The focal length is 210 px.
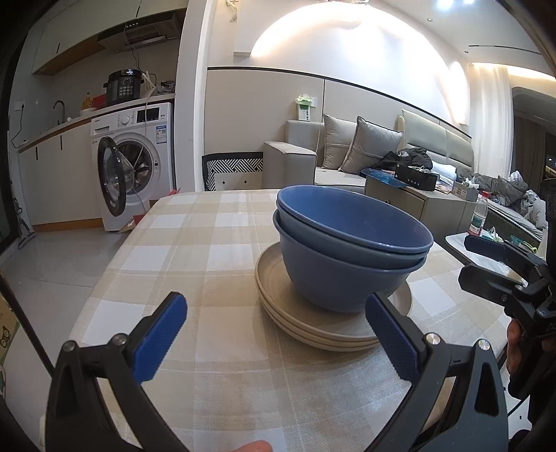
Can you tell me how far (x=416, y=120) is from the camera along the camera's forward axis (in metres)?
1.736

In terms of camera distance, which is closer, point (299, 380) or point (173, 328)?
point (173, 328)

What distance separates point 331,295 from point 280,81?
1892mm

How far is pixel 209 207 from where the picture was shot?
1.741 ft

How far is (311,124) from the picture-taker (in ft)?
5.299

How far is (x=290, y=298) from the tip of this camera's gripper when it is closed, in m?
0.113

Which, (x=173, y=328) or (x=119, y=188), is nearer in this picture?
(x=173, y=328)

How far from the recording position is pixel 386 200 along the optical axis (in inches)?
34.83

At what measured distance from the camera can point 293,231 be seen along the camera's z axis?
0.167 m

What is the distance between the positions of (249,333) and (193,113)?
128.3 centimetres

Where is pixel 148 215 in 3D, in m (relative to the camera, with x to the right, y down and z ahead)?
(-0.325, -0.041, 0.472)

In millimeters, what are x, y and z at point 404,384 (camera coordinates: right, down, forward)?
(127, 152, 141)

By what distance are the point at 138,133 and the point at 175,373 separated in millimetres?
1341

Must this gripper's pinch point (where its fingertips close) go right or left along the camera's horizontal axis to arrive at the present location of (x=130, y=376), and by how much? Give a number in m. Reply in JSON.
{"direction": "left", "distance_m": 0.047}

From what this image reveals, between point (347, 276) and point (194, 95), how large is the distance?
52.52 inches

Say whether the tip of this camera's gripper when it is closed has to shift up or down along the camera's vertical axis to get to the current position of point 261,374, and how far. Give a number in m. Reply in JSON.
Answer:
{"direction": "down", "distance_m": 0.098}

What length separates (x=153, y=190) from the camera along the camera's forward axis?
3.884 feet

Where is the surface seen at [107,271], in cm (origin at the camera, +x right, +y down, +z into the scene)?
(-27.6, 6.6, 26.2)

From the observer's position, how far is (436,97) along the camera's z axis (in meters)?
1.785

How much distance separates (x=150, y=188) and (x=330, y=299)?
1356 millimetres

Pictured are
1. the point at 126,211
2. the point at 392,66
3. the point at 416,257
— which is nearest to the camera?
the point at 416,257

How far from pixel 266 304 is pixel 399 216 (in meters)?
0.193

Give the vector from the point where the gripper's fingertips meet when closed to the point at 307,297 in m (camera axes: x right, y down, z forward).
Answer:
(0.030, 0.029, 0.066)

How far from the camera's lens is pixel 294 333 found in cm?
17.9

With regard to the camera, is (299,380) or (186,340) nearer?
(299,380)

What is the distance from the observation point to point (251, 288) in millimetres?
276

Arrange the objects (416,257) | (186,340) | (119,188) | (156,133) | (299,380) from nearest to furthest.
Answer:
(416,257)
(299,380)
(186,340)
(119,188)
(156,133)
